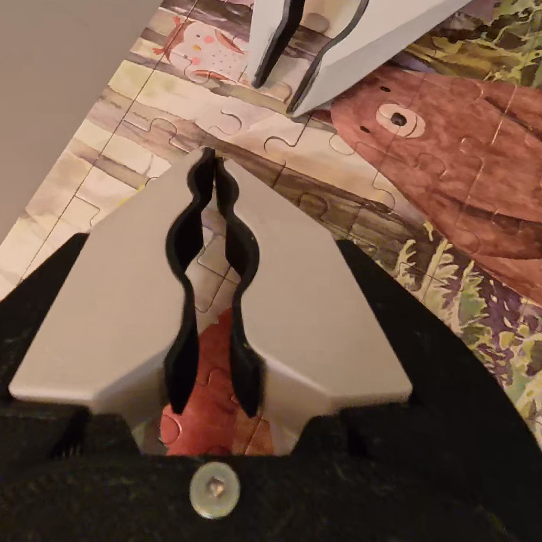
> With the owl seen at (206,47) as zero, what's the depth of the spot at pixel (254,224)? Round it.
-5cm
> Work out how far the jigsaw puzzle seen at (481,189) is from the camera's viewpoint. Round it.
16cm
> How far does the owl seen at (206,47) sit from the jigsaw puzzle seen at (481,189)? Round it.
12cm
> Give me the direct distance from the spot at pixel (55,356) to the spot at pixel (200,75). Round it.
12cm
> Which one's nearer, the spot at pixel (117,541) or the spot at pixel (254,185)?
The spot at pixel (117,541)
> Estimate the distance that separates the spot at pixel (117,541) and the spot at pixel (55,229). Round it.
12cm
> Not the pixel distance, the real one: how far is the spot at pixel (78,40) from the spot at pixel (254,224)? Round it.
12cm
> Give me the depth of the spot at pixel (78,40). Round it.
15cm
